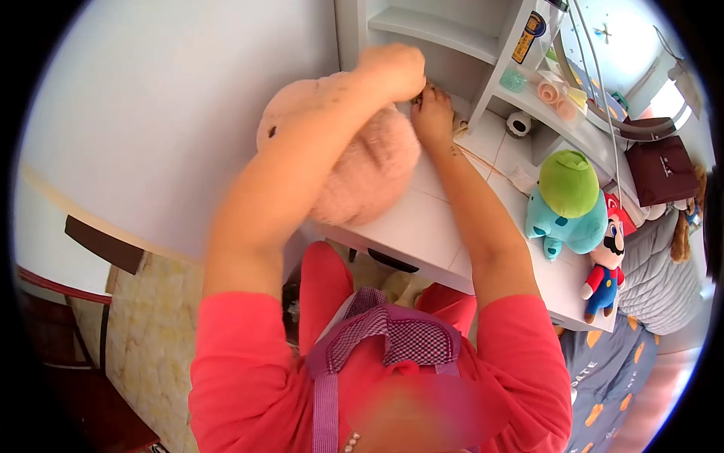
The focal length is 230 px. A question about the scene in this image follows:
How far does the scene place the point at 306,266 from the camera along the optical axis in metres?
0.600

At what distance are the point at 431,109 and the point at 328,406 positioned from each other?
1.421 ft

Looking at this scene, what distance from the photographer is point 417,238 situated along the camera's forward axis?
340 mm

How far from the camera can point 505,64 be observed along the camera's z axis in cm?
23.3

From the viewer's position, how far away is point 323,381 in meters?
0.190

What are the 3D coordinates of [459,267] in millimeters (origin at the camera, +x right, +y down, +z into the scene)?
(139, 68, 320)

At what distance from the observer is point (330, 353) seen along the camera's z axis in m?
0.242

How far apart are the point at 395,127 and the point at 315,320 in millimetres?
452

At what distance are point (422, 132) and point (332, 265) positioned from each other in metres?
0.402

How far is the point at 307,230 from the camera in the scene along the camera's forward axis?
793 mm

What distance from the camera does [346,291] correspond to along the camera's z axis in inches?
22.96

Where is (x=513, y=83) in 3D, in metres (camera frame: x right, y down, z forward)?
(0.238, -0.223, 0.267)

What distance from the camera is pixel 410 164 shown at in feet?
0.862

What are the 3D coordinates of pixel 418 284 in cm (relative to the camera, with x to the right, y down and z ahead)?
(23.7, 27.8, 98.9)

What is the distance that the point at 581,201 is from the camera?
0.701 ft
